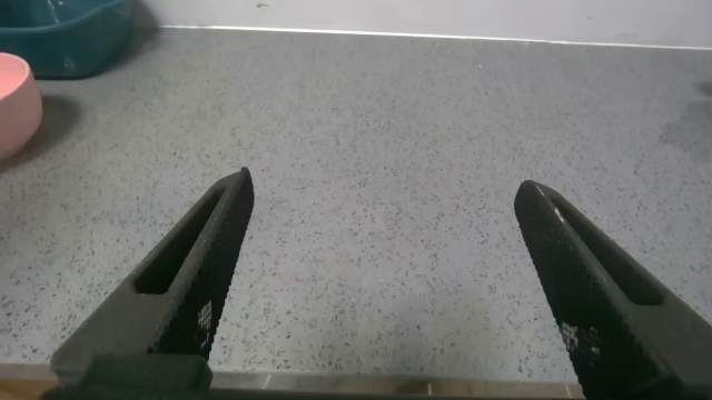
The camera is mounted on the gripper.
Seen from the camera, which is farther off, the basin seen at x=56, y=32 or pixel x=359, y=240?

the basin seen at x=56, y=32

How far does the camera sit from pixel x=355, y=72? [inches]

20.5 inches

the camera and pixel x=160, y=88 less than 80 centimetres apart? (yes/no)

yes

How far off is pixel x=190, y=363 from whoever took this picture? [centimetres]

6.0 centimetres

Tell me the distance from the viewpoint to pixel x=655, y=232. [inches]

13.1 inches

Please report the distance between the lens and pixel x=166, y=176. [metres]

0.367 metres

